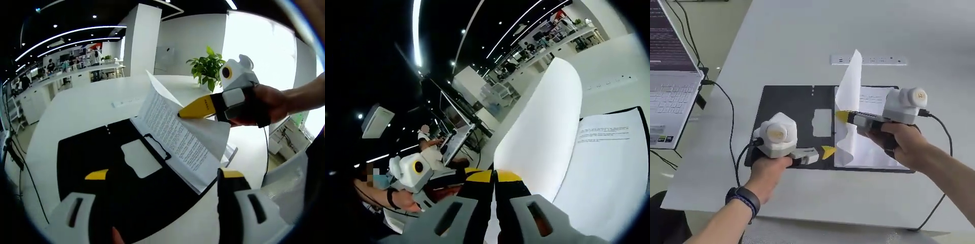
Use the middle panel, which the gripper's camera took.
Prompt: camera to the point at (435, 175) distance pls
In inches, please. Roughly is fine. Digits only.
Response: 8

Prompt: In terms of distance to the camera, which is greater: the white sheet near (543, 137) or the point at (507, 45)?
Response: point at (507, 45)

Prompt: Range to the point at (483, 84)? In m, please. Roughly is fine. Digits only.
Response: 4.45

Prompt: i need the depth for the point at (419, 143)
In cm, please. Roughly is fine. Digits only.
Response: 153

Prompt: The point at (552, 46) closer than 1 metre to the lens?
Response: no

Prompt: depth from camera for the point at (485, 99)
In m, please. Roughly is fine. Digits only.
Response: 4.30

